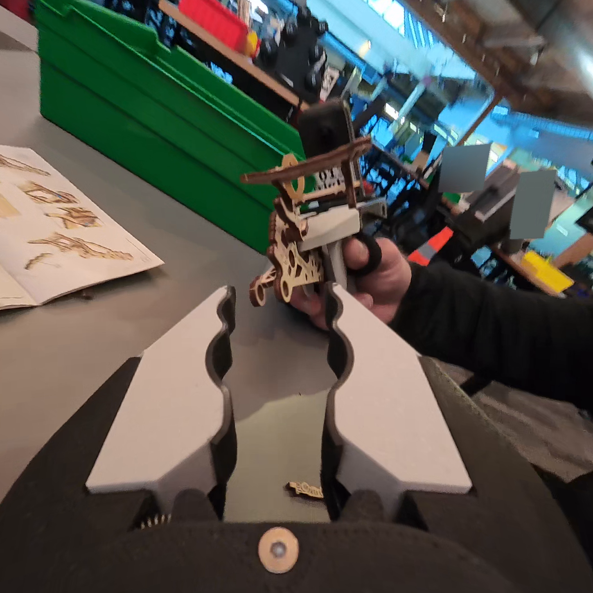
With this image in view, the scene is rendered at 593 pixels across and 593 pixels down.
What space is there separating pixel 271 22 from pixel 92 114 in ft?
6.753

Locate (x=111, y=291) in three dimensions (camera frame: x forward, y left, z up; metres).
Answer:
(0.212, 0.123, 0.002)

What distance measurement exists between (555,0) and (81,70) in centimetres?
493.8

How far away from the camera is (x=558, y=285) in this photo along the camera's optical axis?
2.414 meters

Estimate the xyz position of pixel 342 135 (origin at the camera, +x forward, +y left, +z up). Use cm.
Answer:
(29.7, -3.8, 13.7)

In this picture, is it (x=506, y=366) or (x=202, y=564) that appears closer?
(x=202, y=564)

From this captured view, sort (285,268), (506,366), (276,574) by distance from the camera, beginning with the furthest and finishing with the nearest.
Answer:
1. (506,366)
2. (285,268)
3. (276,574)

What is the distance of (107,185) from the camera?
1.002ft

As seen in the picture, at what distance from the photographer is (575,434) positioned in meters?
2.706

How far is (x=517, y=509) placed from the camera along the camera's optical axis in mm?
57

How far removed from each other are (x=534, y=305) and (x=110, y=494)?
0.410 m

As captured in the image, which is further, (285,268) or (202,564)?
(285,268)

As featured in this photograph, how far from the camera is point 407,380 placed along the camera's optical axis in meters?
0.085

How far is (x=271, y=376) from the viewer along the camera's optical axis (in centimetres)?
23.6

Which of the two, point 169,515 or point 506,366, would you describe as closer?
point 169,515

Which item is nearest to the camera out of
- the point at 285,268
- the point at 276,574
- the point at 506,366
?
the point at 276,574

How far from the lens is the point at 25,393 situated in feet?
0.454

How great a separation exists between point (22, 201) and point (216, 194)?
0.164 meters

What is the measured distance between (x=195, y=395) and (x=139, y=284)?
0.591 feet

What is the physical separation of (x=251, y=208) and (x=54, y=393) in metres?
0.246

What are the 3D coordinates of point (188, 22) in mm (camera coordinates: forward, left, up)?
(1394, 445, 1092)

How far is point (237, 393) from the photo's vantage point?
206mm

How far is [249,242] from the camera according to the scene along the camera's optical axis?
1.188ft
